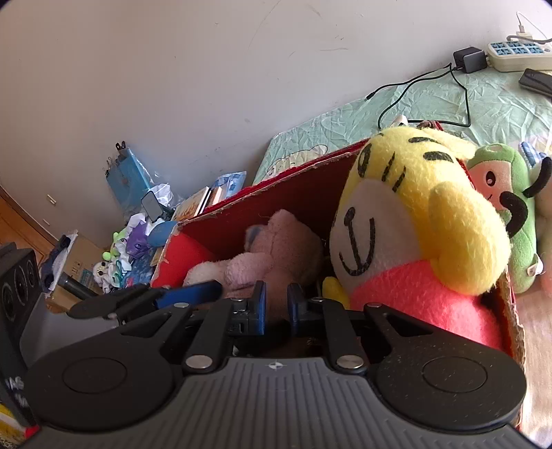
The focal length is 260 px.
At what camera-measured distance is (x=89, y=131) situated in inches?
28.26

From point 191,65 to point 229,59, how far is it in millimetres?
100

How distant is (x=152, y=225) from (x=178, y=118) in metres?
0.33

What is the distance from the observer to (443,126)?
0.31 m

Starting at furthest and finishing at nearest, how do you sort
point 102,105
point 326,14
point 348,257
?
1. point 102,105
2. point 326,14
3. point 348,257

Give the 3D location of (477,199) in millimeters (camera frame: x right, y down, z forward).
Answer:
(71, -9, 71)

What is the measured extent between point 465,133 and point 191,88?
0.60 meters

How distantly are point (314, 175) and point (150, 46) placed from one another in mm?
597

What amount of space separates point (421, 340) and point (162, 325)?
0.08 metres

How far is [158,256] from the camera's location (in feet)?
1.88

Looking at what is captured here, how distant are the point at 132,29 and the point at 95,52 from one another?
6.63 inches

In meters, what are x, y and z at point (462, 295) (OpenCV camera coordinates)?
(0.072, 0.028, 0.078)

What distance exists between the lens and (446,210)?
0.08 metres

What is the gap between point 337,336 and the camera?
0.224 feet

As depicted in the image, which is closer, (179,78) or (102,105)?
(179,78)

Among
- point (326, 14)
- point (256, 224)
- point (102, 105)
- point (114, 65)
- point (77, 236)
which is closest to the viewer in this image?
point (256, 224)

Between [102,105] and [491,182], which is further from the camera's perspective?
[102,105]

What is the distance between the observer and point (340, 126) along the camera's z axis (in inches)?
18.88

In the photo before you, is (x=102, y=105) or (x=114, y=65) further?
(x=102, y=105)

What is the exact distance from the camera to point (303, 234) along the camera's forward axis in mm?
217

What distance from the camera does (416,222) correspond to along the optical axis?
9.4 centimetres

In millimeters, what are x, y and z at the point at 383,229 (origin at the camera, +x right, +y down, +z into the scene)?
(49, 3, 111)

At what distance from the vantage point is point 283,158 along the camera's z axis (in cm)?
53.2
